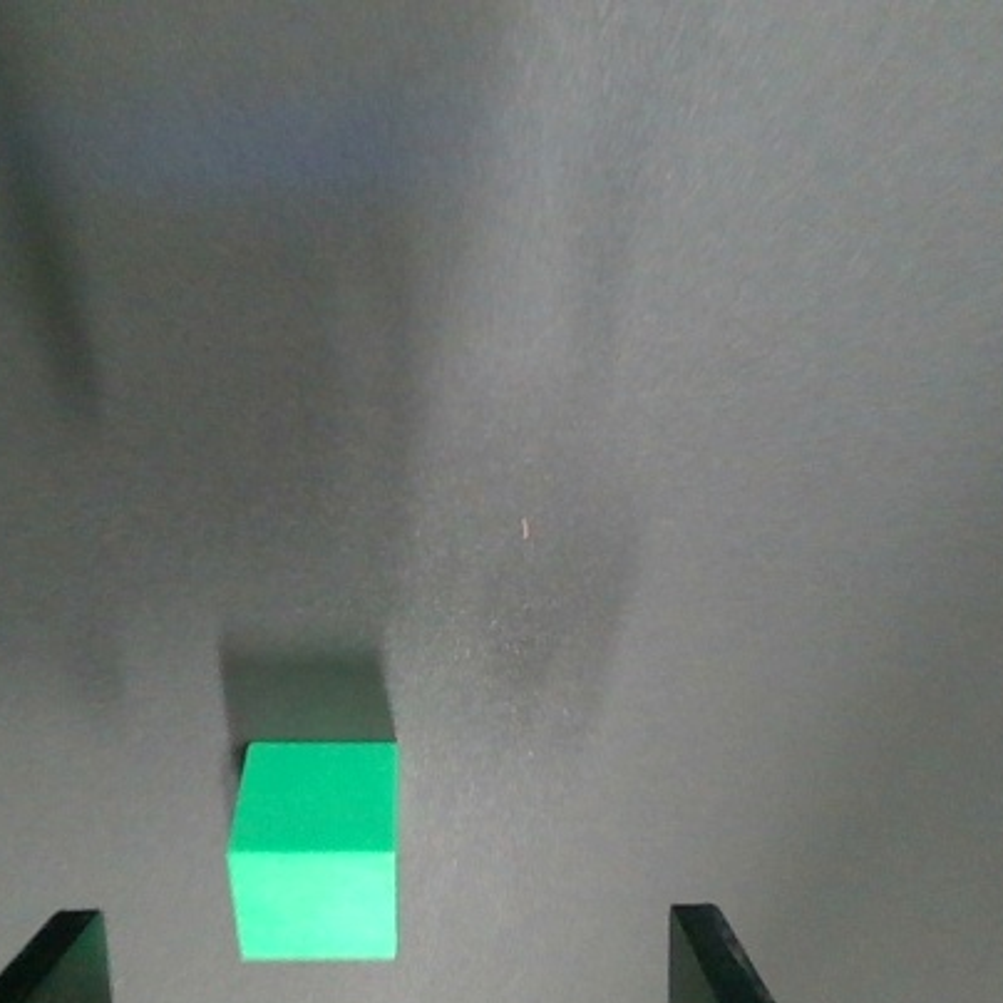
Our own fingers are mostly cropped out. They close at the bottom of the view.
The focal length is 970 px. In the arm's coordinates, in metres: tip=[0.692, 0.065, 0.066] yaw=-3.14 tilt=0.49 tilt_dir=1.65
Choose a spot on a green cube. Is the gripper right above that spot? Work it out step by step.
Green cube: pixel (314, 887)
Where the gripper would land: (392, 720)
Gap right in the image: about -0.017 m
Gap up in the image: about -0.015 m
Image right, in the arm's axes = (cos(yaw), sin(yaw)) = (cos(-3.14), sin(-3.14)) = (-1.000, -0.002)
Image up, in the arm's axes = (-sin(yaw), cos(yaw)) = (0.002, -1.000)
Move = gap right * image right + gap up * image up = -0.017 * (-1.000, -0.002) + (-0.015) * (0.002, -1.000) = (0.017, 0.015) m
Goal = tip + move = (0.692, 0.065) + (0.017, 0.015) = (0.709, 0.080) m
Distance to move = sqrt(0.017^2 + 0.015^2) = 0.023 m
Lined up (within 0.02 m)? 0.023 >= 0.02, so no
